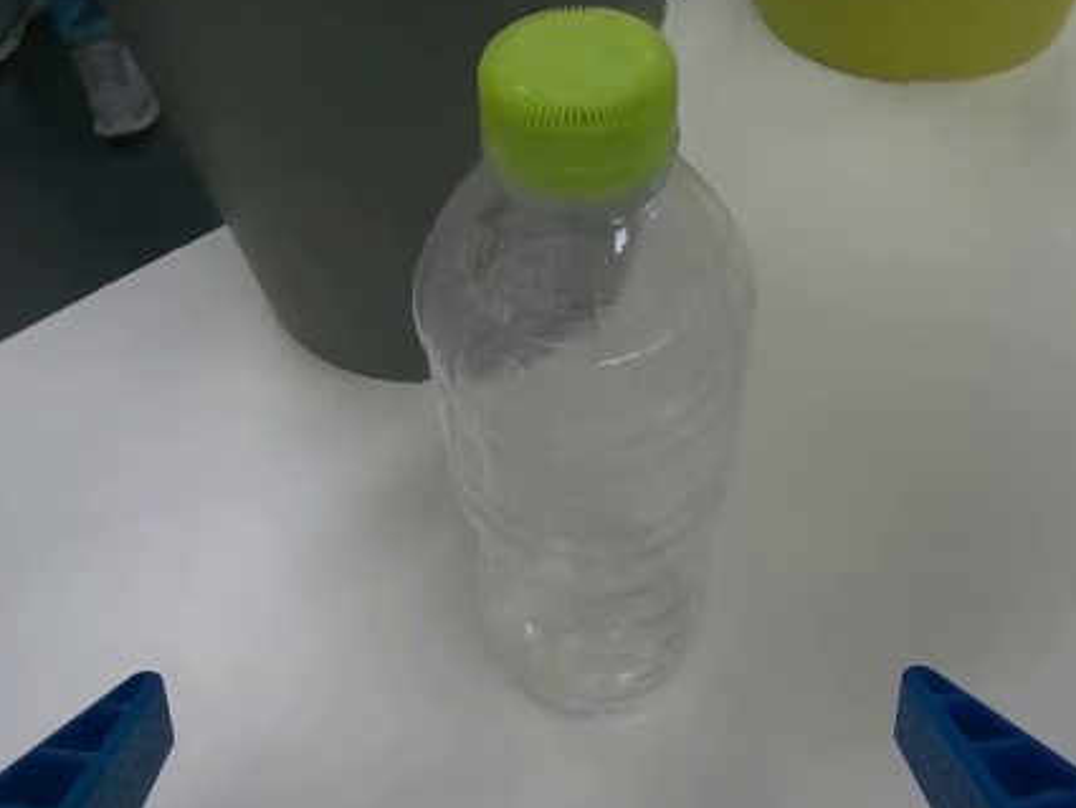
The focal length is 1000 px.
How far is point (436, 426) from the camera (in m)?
0.366
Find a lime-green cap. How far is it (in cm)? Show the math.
Pixel: (555, 102)
Edges: (482, 103), (674, 103)
Apparent size = 674 − 482 = 192 px
Physical size ≈ 2.8 cm
Distance from the camera = focal length × physical size / apparent size = 1000 × 2.8 / 192 = 14.6 cm
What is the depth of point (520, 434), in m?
0.189
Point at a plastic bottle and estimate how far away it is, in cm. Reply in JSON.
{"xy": [583, 328], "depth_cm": 17.0}
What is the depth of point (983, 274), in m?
0.396
